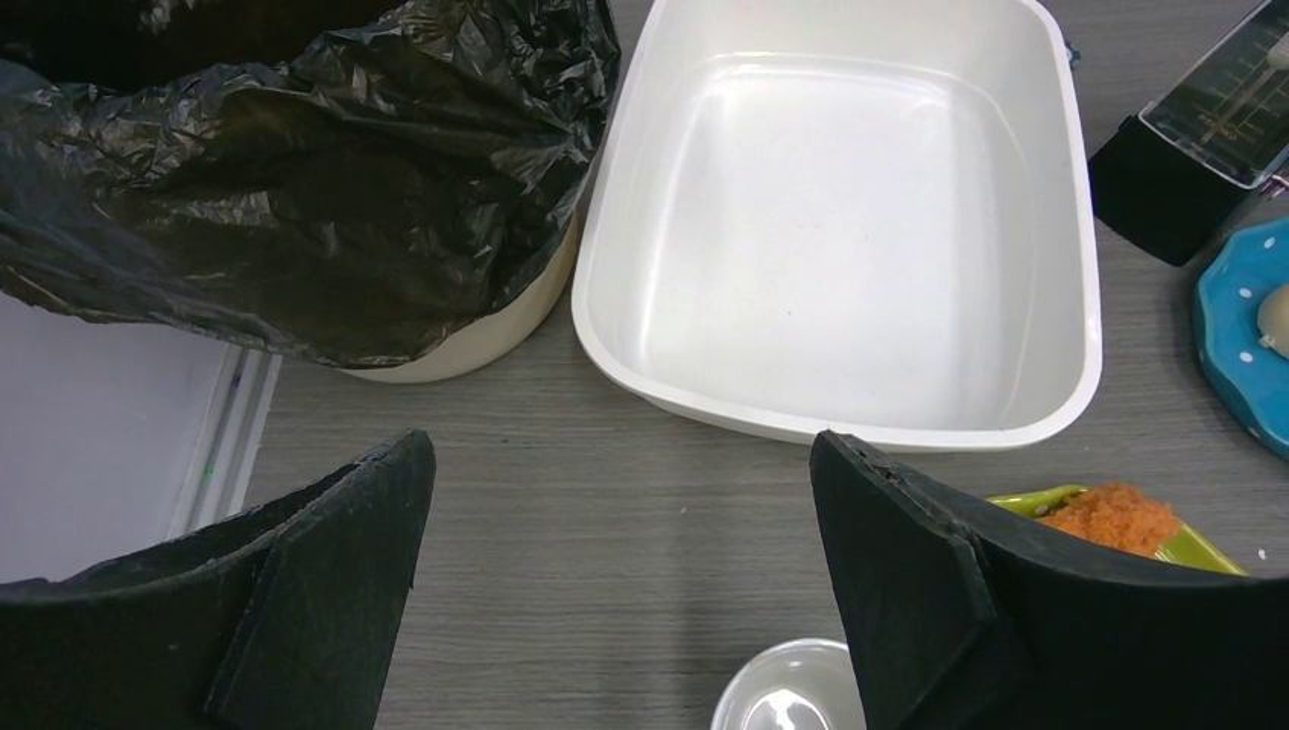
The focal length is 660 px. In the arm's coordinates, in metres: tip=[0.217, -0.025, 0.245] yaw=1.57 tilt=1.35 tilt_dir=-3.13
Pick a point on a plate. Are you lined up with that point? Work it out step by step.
Plate: pixel (1197, 548)
Spot straight below the gripper: (661, 600)
Gap right in the picture ~ 0.278 m
Gap up in the picture ~ 0.017 m
Picture right, in the arm's axes = (cos(yaw), sin(yaw)) = (cos(1.57), sin(1.57)) = (0.001, 1.000)
Picture up, in the arm's axes = (-sin(yaw), cos(yaw)) = (-1.000, 0.001)
Move = gap right * picture right + gap up * picture up = 0.278 * (0.001, 1.000) + 0.017 * (-1.000, 0.001) = (-0.017, 0.278) m
Target = tip + move = (0.217, -0.025) + (-0.017, 0.278) = (0.200, 0.253) m
Distance to move = sqrt((-0.017)**2 + 0.278**2) = 0.279 m
Lined up (within 0.02 m)? 0.279 >= 0.02, so no
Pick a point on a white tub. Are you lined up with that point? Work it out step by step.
White tub: pixel (835, 280)
Spot straight below the gripper: (661, 600)
Gap right in the picture ~ 0.122 m
Gap up in the picture ~ 0.202 m
Picture right, in the arm's axes = (cos(yaw), sin(yaw)) = (cos(1.57), sin(1.57)) = (0.001, 1.000)
Picture up, in the arm's axes = (-sin(yaw), cos(yaw)) = (-1.000, 0.001)
Move = gap right * picture right + gap up * picture up = 0.122 * (0.001, 1.000) + 0.202 * (-1.000, 0.001) = (-0.202, 0.122) m
Target = tip + move = (0.217, -0.025) + (-0.202, 0.122) = (0.015, 0.097) m
Distance to move = sqrt((-0.202)**2 + 0.122**2) = 0.236 m
Lined up (within 0.02 m)? 0.236 >= 0.02, so no
